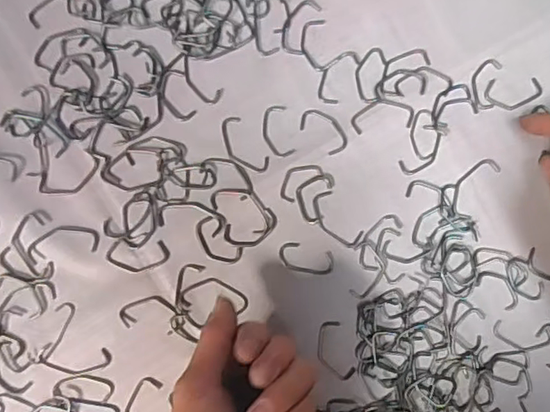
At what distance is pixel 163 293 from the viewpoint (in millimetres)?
347

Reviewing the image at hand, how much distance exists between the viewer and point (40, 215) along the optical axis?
13.98 inches

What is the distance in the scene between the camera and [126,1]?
361 mm

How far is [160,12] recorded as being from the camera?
1.177 ft

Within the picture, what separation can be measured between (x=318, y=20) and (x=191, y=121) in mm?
106

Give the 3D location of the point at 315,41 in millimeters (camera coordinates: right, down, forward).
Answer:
(28, -108, 353)

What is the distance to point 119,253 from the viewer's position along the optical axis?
352 millimetres

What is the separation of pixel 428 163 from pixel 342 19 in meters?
0.111

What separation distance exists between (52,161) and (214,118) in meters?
0.103

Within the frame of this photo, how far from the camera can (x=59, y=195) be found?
0.357 m

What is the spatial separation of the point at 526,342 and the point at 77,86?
1.095 feet

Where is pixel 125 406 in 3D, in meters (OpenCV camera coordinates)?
(-0.091, 0.126, 0.346)

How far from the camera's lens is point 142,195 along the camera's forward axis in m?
0.354

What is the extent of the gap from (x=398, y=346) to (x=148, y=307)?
0.161m

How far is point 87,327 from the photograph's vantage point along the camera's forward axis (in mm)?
351

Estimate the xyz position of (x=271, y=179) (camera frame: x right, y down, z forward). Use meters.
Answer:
(-0.001, -0.017, 0.349)

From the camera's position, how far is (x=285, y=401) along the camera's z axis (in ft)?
0.875

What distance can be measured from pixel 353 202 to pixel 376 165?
29mm
